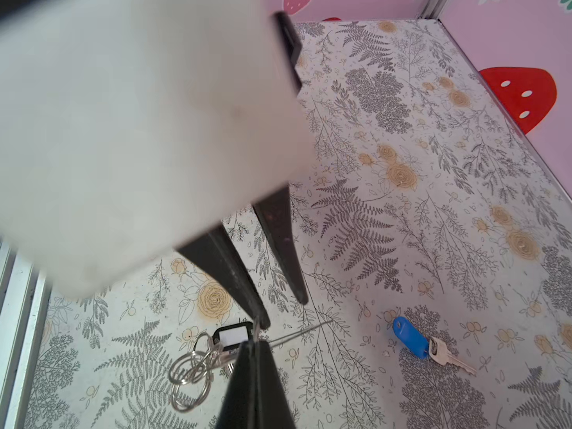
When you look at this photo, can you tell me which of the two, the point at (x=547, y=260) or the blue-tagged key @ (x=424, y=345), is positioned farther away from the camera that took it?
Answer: The point at (x=547, y=260)
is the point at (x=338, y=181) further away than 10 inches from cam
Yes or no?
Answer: Yes
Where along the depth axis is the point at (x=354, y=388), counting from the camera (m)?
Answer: 0.286 meters
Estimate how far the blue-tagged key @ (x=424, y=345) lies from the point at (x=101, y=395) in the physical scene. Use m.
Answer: 0.337 meters
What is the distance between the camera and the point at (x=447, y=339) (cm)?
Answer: 32.5 centimeters
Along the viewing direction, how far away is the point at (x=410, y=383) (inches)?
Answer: 11.7 inches
